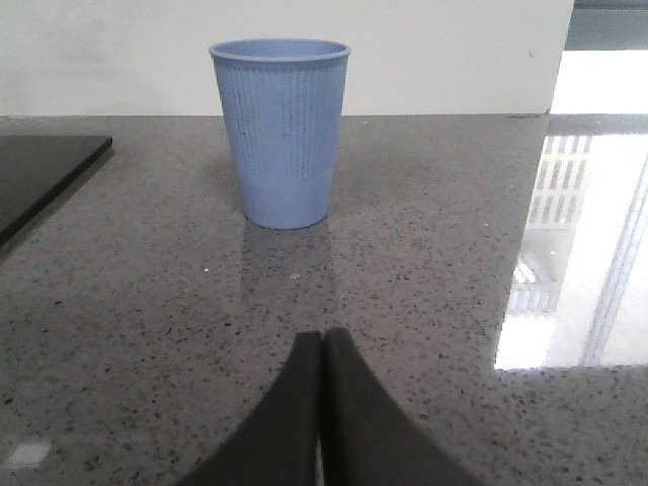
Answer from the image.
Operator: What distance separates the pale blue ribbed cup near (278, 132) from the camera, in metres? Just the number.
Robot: 0.281
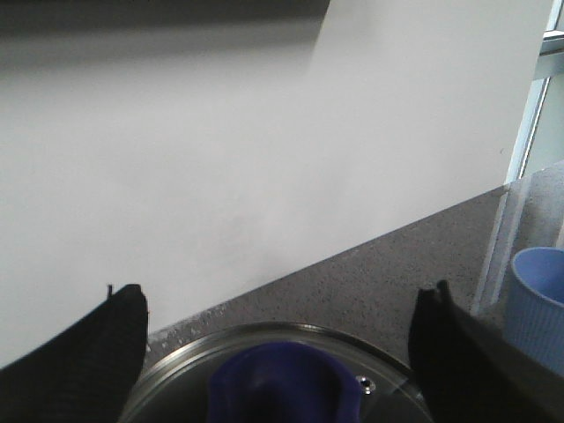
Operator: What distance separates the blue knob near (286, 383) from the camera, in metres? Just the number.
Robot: 0.171
